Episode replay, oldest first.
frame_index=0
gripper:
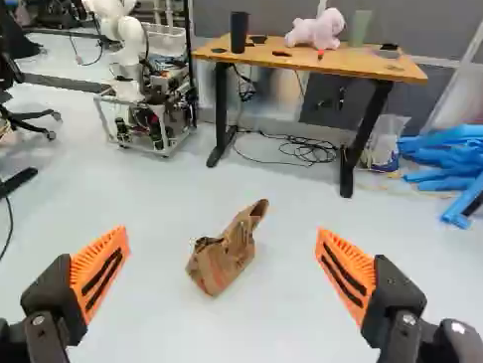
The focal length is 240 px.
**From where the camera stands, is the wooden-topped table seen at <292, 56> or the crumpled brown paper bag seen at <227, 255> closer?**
The crumpled brown paper bag, I think.

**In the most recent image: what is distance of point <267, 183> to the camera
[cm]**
I'd estimate 150 cm.

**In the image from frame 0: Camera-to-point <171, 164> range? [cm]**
It's about 160 cm away.

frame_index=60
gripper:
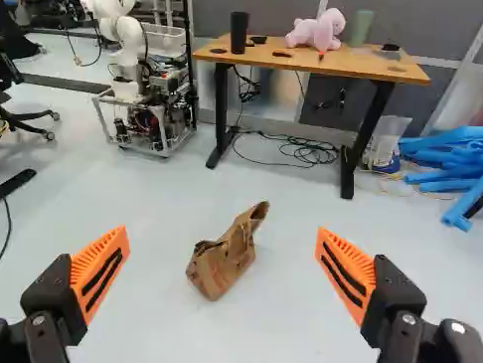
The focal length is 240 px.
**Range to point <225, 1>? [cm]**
143 cm, roughly.

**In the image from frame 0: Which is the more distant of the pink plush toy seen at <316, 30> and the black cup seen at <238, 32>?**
The farther one is the pink plush toy.

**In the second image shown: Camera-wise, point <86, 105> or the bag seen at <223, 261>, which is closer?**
That's the bag seen at <223, 261>.

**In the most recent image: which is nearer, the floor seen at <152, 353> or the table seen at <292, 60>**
The floor is in front.

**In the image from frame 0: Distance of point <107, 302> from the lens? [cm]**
Looks like 92 cm.

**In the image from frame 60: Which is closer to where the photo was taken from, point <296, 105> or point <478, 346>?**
It's point <478, 346>.

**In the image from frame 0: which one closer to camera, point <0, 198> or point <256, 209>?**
Going with point <256, 209>.

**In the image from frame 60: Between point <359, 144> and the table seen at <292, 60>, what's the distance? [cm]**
It comes to 60 cm.

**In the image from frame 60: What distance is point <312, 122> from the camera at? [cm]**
Roughly 181 cm.

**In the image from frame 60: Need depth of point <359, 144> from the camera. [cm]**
About 138 cm from the camera.

